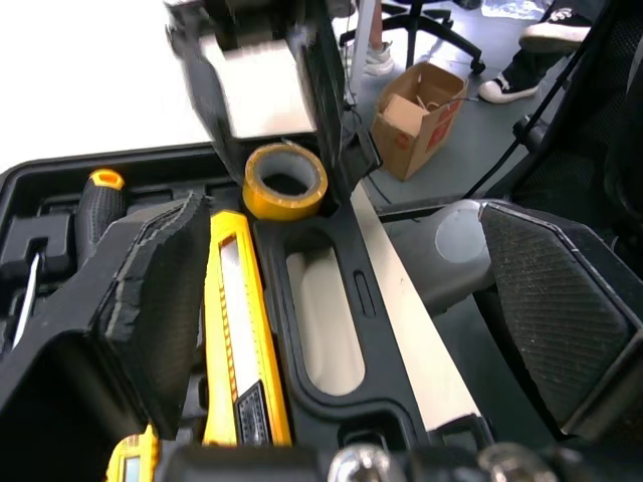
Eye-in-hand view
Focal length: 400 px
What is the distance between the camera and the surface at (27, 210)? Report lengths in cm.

22.2 centimeters.

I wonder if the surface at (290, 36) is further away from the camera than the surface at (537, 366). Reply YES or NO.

YES.

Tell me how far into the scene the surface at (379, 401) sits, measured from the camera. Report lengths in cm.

16.6 centimeters.

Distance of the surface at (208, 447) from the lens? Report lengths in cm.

4.8 centimeters.

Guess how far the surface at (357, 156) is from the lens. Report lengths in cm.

22.8 centimeters.

